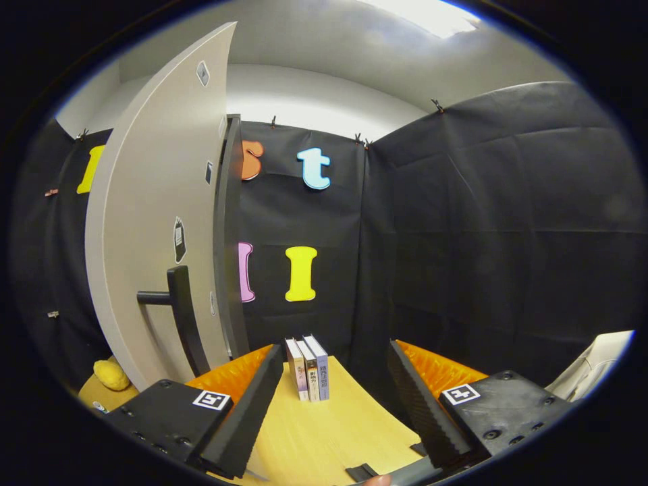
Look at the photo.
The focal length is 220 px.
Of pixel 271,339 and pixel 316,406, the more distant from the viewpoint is pixel 271,339.
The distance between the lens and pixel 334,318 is 42.9 inches.
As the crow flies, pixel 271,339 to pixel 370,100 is 77.0 inches.
